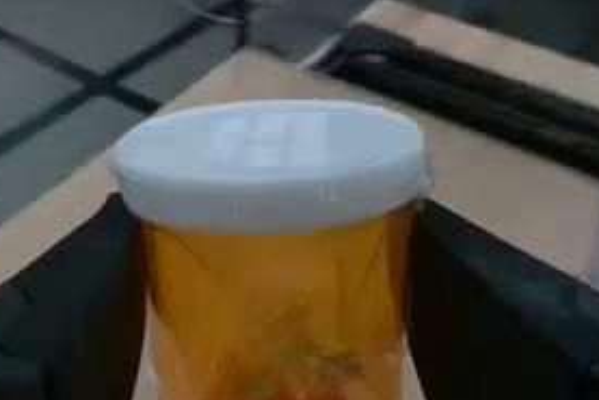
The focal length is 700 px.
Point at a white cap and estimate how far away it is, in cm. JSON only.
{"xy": [256, 167], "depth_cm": 8.7}
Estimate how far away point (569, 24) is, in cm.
237.3
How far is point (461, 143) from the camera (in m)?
0.58
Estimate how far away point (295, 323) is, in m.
0.09
